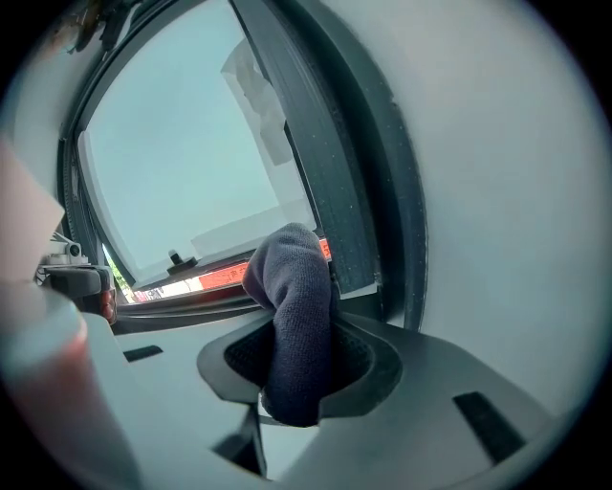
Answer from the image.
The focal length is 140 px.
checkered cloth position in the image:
Not in frame
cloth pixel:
<288, 278>
